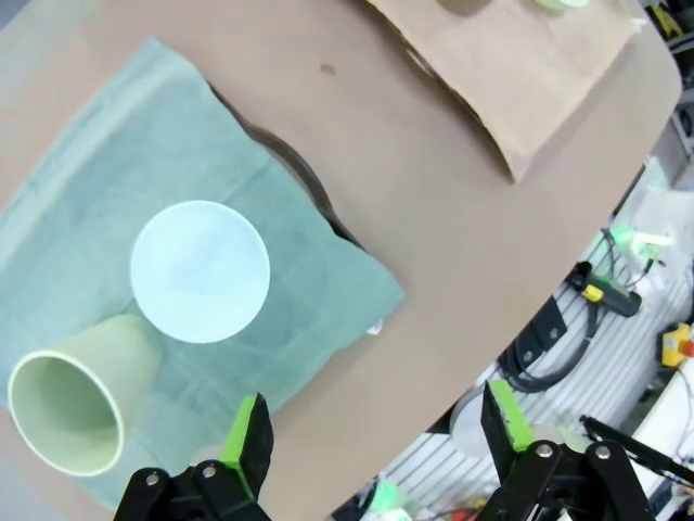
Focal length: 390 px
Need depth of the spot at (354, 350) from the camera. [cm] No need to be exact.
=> 39 cm.
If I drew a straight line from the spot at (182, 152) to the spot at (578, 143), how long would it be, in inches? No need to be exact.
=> 18 in.
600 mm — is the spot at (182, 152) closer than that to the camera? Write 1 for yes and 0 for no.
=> 1
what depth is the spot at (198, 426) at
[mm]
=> 349 mm.
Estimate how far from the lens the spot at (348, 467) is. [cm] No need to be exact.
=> 40 cm.
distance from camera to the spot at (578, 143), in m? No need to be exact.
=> 0.43 m.
